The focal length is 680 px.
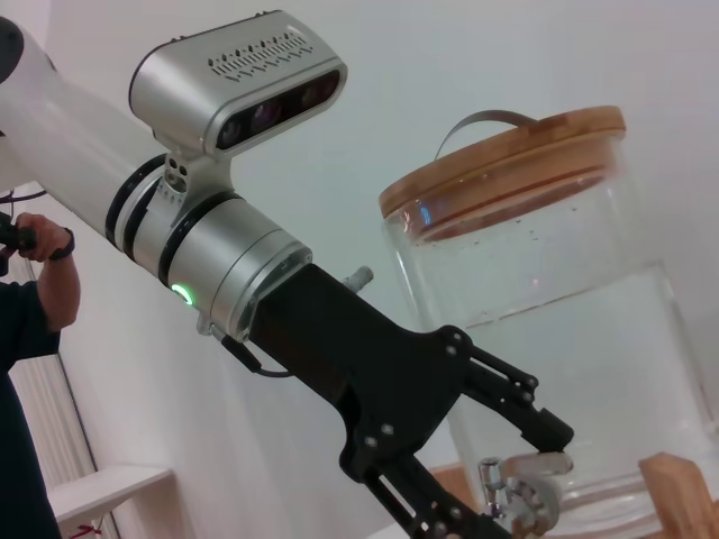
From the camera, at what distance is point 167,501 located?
1.371 meters

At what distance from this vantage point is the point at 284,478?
3.334 feet

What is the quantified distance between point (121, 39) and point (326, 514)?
31.65 inches

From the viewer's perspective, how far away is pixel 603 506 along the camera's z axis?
0.356 metres

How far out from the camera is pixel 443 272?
0.378 metres

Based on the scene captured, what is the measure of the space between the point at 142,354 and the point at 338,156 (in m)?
0.736

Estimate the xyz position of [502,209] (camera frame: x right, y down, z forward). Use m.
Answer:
(0.070, -0.033, 0.354)

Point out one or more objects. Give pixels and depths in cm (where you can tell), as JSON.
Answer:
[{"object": "clear water jug", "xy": [562, 303]}, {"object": "chrome faucet", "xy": [519, 494], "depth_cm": 35.7}]

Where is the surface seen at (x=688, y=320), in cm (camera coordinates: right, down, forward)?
(23.4, 3.5, 50.3)

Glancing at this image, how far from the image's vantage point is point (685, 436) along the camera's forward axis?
0.345 metres

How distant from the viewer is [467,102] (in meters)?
0.627

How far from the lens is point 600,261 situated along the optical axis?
0.355m

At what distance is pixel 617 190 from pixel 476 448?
0.522 ft

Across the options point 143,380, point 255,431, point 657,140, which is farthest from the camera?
point 143,380

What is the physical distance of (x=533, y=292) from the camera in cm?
35.9

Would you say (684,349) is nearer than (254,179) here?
Yes

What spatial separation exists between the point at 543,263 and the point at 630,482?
11.9 cm

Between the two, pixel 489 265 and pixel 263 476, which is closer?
pixel 489 265
